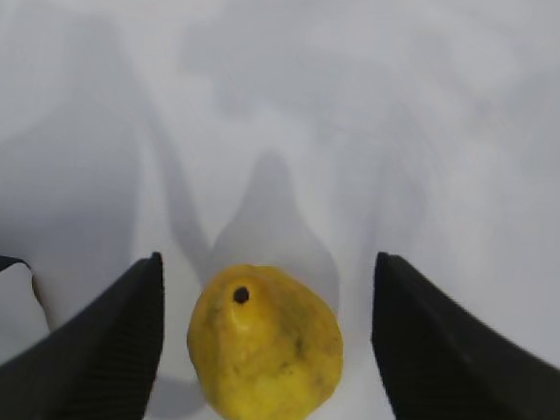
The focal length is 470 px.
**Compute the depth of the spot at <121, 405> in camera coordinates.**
9.2 centimetres

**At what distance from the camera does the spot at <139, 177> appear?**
30.2 centimetres

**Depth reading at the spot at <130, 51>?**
31.8 centimetres

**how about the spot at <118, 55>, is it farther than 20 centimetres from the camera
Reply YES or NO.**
YES

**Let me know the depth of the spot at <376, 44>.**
30.9 centimetres

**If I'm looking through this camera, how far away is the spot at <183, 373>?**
27.8 centimetres

